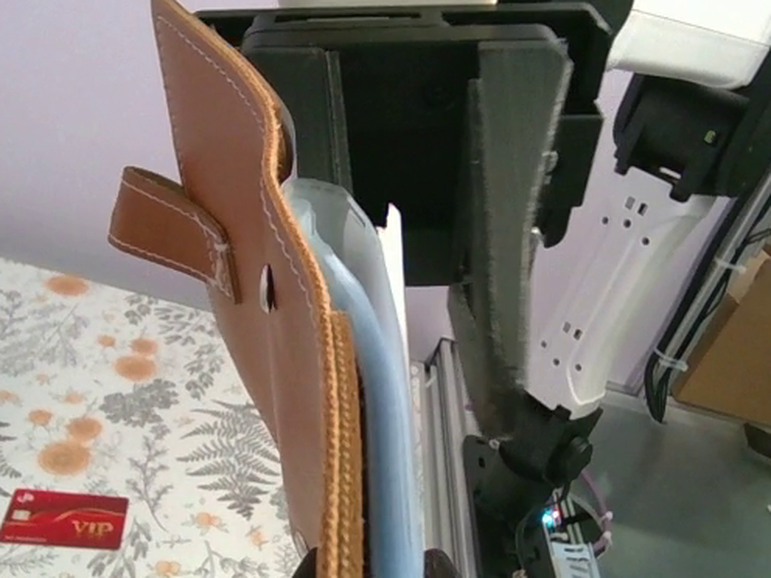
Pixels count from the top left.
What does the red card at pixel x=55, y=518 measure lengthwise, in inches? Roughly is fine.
3 inches
